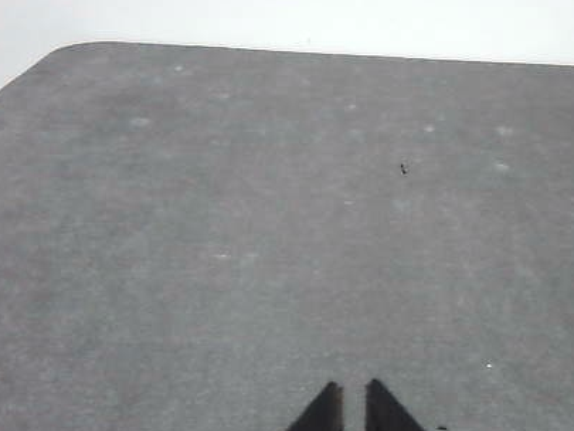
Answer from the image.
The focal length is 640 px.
The image puts the point at (305, 247) at a depth of 380 mm.
Relative to the camera, the point at (20, 350) sits at a depth of 304 mm.
When the point at (53, 362) and the point at (77, 274) are compared by distance to the camera, the closer is the point at (53, 362).
Between the point at (211, 160) and the point at (335, 383), the nearer to the camera turns out to be the point at (335, 383).
The camera depth at the point at (4, 170) is 460 mm.
